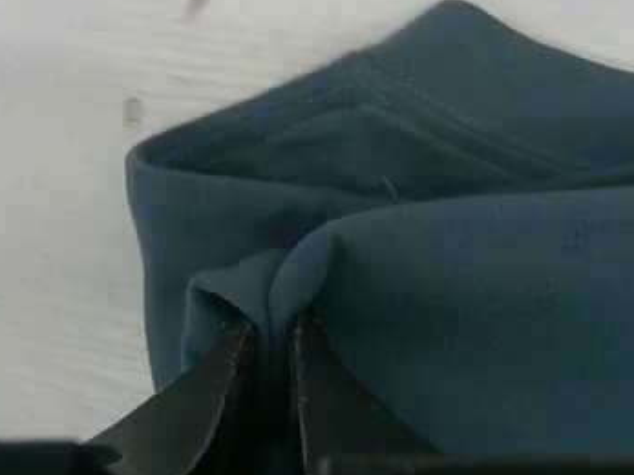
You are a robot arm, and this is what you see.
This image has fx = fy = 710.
Question: From this vantage point, how far off is the point at [406, 10]?
Answer: about 7 inches

Question: Please compute the straight-line distance between the point at [406, 10] and the point at [315, 326].
Answer: about 3 inches

Question: Looking at this photo, what's the depth of the point at [141, 338]?
Answer: about 7 inches

Question: Is the point at [560, 340] or is the point at [315, 326] the farther one from the camera?
Answer: the point at [560, 340]

Question: Does the point at [528, 278] fall at a range of less than 5 inches from the camera? Reply YES or NO.
Answer: NO

